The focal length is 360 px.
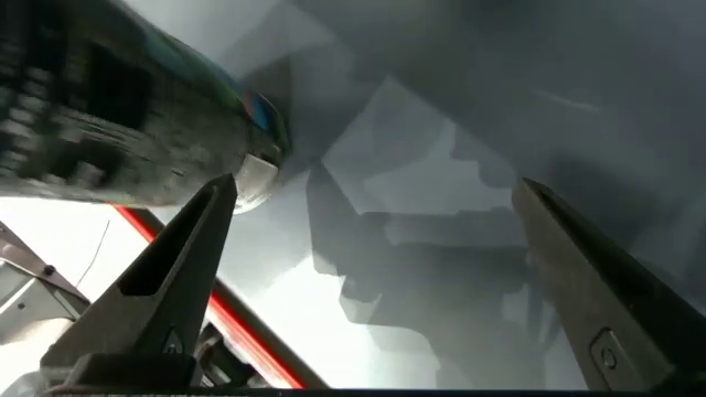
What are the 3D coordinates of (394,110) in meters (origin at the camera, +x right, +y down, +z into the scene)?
(0.024, -0.047, 0.190)

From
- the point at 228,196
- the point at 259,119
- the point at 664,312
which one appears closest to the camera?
the point at 664,312

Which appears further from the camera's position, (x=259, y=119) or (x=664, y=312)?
(x=259, y=119)

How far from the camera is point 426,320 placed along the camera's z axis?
18.2 cm

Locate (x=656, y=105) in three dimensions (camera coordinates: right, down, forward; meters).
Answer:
(0.143, -0.044, 0.166)

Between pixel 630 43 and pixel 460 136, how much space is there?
0.088 meters

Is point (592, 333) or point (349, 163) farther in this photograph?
point (349, 163)

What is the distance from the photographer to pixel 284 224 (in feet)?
0.656

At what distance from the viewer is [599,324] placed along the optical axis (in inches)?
3.20

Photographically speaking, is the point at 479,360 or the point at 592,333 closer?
the point at 592,333

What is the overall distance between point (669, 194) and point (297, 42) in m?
0.195

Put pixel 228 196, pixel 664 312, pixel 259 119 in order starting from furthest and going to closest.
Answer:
pixel 259 119
pixel 228 196
pixel 664 312

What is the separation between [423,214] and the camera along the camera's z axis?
0.623 feet

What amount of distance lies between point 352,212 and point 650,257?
141 millimetres

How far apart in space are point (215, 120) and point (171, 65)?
2.4 centimetres

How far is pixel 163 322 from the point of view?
74 mm

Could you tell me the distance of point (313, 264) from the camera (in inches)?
7.67

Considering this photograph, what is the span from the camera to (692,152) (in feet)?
0.526

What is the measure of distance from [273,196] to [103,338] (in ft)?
0.454

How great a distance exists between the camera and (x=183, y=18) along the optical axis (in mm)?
204

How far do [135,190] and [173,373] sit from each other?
7.1 centimetres

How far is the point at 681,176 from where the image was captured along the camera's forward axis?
0.161 meters

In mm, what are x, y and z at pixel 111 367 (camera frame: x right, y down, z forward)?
(-40, 29, 61)
